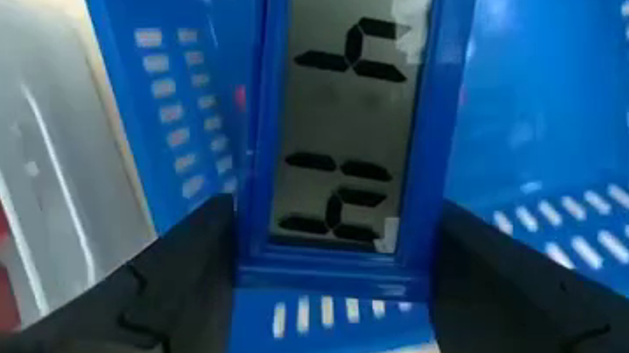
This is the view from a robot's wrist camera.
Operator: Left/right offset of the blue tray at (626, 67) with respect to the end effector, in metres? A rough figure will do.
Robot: 0.10 m to the right
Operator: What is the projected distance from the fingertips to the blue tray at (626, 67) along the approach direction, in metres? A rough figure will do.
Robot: 0.07 m
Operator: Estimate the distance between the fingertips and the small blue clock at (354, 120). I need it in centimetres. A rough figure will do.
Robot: 3 cm
